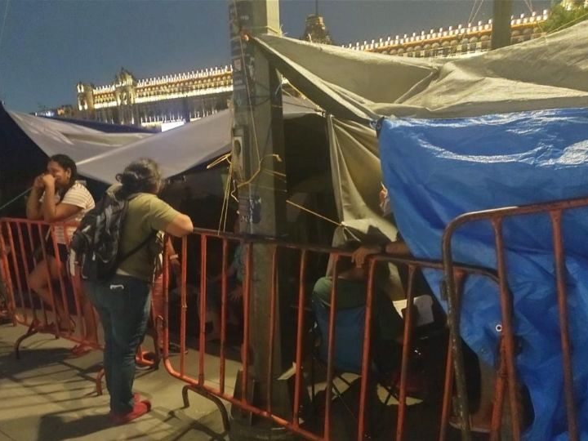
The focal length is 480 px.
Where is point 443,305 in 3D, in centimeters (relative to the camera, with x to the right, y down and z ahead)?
(73, 42, 242)

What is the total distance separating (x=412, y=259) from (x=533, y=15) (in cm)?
792

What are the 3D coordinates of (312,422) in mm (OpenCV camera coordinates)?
(127, 1440, 3432)

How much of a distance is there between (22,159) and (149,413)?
198 inches

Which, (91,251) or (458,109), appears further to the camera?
(91,251)

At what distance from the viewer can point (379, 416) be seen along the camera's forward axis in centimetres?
343

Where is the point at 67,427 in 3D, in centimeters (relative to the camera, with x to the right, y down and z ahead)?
(-169, 154, 346)

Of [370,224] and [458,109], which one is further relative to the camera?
[370,224]

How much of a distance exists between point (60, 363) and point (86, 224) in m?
2.02

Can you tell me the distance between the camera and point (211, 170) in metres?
6.97

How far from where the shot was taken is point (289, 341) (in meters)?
3.32

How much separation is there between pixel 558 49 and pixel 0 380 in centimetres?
493

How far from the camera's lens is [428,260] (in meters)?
2.42

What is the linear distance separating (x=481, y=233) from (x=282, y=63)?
152cm

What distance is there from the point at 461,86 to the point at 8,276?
191 inches

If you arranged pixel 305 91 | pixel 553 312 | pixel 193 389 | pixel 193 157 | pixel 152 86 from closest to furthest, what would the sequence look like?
1. pixel 553 312
2. pixel 305 91
3. pixel 193 389
4. pixel 193 157
5. pixel 152 86

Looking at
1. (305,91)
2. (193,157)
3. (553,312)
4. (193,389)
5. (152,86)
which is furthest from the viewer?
(152,86)

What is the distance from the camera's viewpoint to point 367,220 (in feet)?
10.9

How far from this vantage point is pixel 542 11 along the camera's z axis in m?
9.12

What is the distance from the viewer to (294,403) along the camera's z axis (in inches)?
125

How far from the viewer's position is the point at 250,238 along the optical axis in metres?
3.17

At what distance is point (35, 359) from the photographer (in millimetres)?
4543

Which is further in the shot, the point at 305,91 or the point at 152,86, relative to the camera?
the point at 152,86
